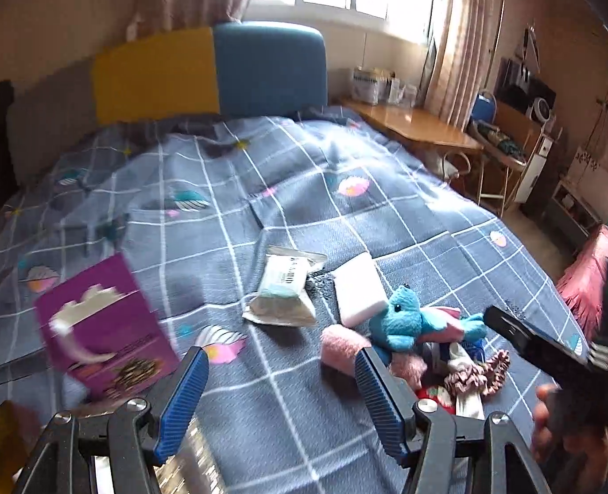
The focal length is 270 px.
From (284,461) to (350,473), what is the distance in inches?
2.79

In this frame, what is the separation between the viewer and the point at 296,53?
740 mm

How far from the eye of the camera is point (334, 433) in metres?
0.233

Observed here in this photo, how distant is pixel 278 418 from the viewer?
0.238m

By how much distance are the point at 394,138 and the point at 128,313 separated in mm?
955

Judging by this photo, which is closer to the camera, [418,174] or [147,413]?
[147,413]

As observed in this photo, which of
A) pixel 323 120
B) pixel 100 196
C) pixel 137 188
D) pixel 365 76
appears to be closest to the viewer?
pixel 100 196

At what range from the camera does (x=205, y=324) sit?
300mm

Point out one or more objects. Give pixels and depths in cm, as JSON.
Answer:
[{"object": "wipes pack", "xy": [283, 291], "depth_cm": 31.5}, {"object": "purple carton", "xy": [106, 327], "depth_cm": 15.8}, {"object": "pink towel", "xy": [342, 345], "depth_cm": 27.1}, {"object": "wooden desk", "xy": [416, 123], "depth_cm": 100.6}, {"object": "plush toy", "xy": [407, 322], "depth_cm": 26.9}]

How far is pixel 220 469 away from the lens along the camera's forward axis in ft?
0.613

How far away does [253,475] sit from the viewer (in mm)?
189

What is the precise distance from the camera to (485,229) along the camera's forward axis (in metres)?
0.536

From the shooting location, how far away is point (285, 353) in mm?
292

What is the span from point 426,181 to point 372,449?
2.412 feet

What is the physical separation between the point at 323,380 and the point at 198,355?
0.214 m

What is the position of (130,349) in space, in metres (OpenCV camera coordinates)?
(-0.145, 0.083, 0.183)

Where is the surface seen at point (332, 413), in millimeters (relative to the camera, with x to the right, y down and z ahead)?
(34, 175, 249)

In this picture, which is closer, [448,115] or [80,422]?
[80,422]
